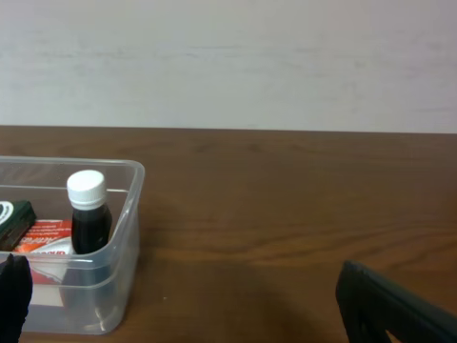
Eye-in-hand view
(1) Is the white cap small enough across to fit a 4cm opening? Return a boolean.
Solution: true
